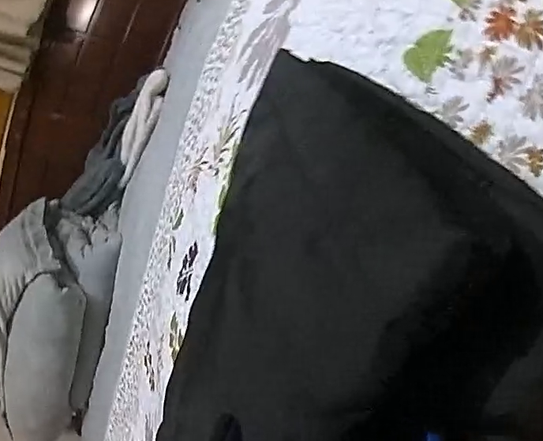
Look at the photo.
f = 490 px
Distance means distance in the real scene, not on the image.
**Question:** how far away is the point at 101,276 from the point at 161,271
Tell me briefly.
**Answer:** ~791 mm

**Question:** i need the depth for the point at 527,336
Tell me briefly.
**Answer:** Somewhere near 102 mm.

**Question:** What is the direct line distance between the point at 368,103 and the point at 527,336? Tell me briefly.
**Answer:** 104 mm

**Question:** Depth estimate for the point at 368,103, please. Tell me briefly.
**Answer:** 173 mm or so.

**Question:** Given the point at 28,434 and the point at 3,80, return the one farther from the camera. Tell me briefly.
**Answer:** The point at 3,80 is deeper.

